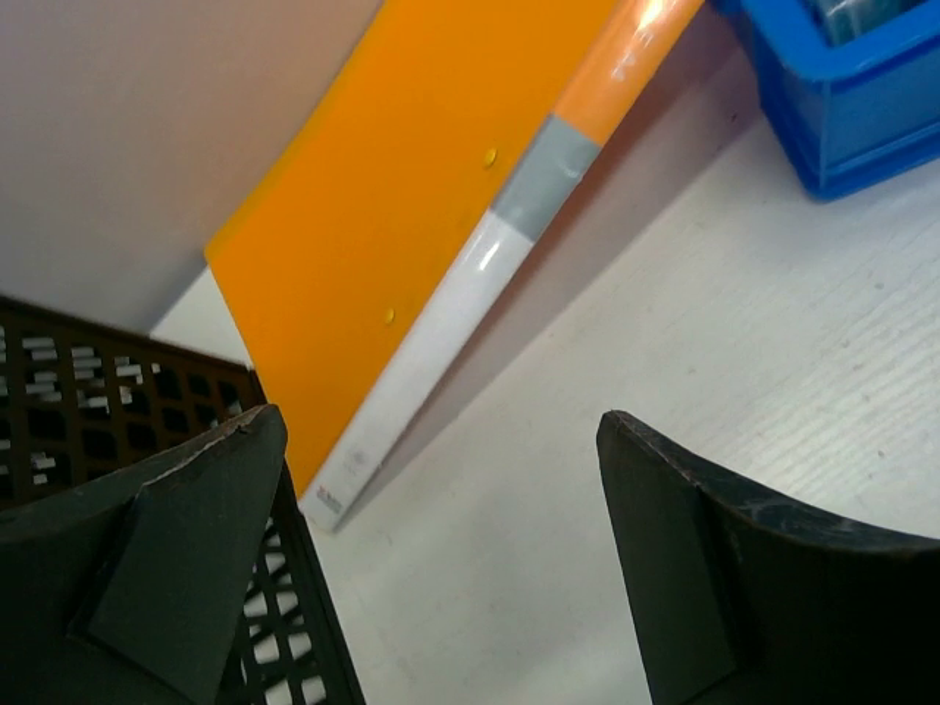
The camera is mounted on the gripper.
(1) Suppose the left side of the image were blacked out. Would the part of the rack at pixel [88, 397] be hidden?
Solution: yes
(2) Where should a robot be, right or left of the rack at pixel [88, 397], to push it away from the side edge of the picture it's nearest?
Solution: left
